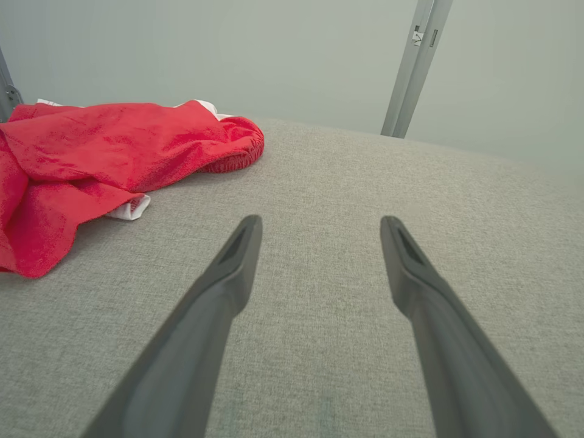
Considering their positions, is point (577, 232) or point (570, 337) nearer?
point (570, 337)

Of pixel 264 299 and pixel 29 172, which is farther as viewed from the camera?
pixel 29 172

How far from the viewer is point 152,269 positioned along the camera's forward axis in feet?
0.69

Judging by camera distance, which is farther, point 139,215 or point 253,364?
point 139,215

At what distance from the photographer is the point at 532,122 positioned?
696 millimetres

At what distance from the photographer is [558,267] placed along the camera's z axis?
0.789 feet

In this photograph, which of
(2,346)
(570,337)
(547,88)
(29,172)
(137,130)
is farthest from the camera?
(547,88)

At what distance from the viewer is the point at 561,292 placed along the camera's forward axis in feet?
0.72

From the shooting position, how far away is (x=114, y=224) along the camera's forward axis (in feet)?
0.77

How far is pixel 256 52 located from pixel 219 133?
1.534 feet

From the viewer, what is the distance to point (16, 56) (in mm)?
740

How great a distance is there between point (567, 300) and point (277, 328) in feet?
0.74

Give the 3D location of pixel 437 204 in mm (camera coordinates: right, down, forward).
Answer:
(149, -15, 293)

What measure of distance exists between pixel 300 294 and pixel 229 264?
0.423 ft

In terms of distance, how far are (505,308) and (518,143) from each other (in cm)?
74.3

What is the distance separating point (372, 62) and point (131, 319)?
69.2cm

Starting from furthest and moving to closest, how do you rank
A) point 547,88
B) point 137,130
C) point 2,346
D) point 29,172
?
point 547,88 → point 137,130 → point 29,172 → point 2,346

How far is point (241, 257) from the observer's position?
0.280ft

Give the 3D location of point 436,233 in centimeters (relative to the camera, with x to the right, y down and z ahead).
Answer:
(13.0, 1.3, 25.9)

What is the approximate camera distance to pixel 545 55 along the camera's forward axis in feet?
1.97

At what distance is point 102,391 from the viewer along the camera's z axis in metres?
0.16

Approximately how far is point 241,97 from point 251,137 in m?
0.50

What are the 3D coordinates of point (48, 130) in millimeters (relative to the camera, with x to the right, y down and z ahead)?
(-192, -70, 236)
